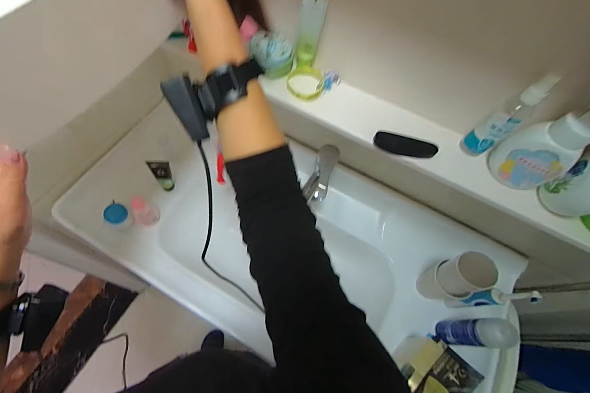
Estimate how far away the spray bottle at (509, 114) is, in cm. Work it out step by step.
Opposite edges: (461, 150), (560, 77)
Actual size ≈ 17.4 cm
Size in the image = √((560 - 461)² + (150 - 77)²) = 123 px
Focal length ≈ 280 px
Distance from the camera = focal length · actual size / size in the image = 280 · 17.4 / 123 = 39.6 cm
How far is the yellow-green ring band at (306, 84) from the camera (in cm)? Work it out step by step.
Opposite edges: (286, 84), (322, 84)
Actual size ≈ 6.6 cm
Size in the image = 322 - 286 = 36 px
Distance from the camera = focal length · actual size / size in the image = 280 · 6.6 / 36 = 51.3 cm
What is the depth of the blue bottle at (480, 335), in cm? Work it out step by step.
Opposite edges: (434, 329), (519, 334)
Actual size ≈ 16.1 cm
Size in the image = √((519 - 434)² + (334 - 329)²) = 85 px
Distance from the camera = focal length · actual size / size in the image = 280 · 16.1 / 85 = 53.0 cm
